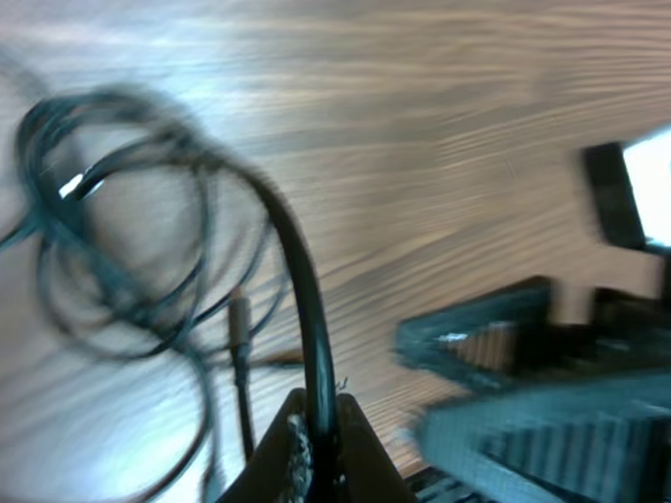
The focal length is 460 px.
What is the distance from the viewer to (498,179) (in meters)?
0.38

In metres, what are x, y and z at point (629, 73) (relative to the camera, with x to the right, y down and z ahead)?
(0.276, -0.167, 0.427)

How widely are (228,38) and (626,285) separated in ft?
1.48

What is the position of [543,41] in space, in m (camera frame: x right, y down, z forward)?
(0.172, -0.175, 0.377)

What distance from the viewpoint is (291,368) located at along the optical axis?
0.33 metres

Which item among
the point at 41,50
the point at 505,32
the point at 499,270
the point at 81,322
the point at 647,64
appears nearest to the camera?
the point at 41,50

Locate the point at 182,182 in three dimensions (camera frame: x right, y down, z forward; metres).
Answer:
(-0.094, -0.042, 0.276)

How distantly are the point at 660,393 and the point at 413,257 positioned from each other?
0.824ft

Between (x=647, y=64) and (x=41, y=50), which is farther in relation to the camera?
(x=647, y=64)

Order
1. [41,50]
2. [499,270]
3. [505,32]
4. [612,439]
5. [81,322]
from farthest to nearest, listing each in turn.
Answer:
[499,270], [505,32], [81,322], [41,50], [612,439]

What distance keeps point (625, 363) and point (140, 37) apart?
276 millimetres

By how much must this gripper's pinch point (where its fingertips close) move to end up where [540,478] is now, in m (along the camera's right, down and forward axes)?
(0.057, 0.026, 0.025)

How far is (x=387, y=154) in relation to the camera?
1.092ft

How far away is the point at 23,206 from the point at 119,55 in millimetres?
99

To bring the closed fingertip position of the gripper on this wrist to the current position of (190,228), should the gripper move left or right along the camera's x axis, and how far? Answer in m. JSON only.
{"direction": "left", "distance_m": 0.088}

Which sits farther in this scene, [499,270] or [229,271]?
[499,270]

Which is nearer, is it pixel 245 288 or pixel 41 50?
pixel 41 50

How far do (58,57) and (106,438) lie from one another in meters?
0.23

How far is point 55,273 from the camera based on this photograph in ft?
0.84

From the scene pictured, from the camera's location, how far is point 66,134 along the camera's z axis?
0.809ft

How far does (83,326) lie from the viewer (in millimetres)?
265

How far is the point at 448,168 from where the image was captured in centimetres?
35.7

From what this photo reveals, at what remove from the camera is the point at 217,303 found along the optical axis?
0.975ft

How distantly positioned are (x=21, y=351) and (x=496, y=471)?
25.8 cm

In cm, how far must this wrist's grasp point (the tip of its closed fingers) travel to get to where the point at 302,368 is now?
24.2

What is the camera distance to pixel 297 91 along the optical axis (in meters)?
0.30

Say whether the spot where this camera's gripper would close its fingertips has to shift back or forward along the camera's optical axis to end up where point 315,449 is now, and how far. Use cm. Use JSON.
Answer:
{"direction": "back", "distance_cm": 1.9}
